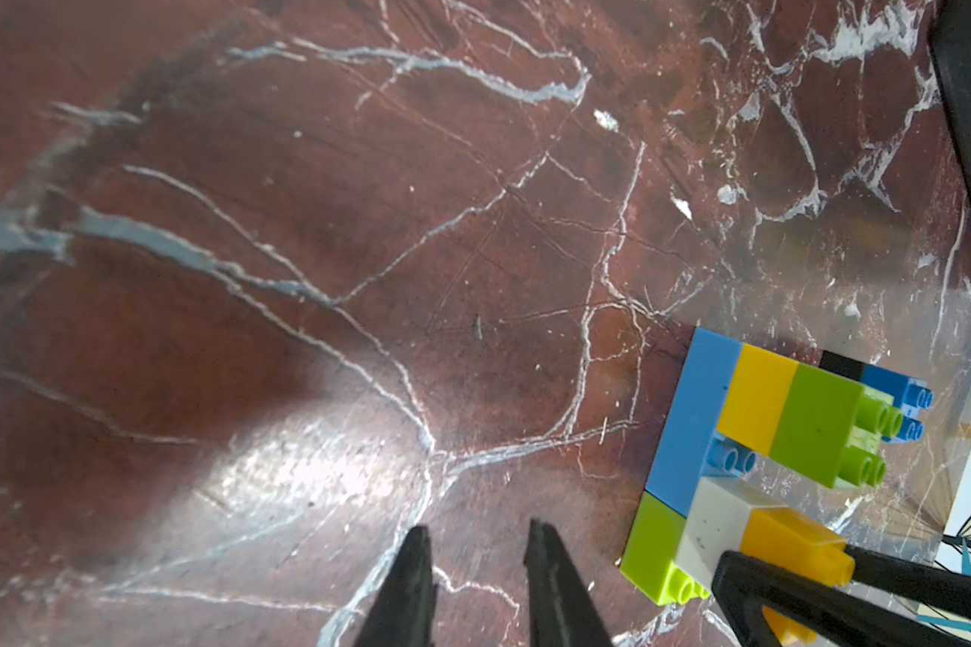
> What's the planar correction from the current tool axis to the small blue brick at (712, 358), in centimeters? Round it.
9 centimeters to the right, then 3 centimeters down
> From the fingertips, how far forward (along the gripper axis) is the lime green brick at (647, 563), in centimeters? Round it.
6 centimeters
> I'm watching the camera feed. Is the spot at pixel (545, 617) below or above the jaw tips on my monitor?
below
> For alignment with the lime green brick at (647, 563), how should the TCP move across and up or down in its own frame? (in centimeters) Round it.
6 centimeters to the right, then 9 centimeters down
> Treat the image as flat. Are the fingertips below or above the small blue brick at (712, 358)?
below
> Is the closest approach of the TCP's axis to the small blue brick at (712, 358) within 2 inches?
no
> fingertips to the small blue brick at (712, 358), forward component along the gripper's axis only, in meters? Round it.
0.09 meters
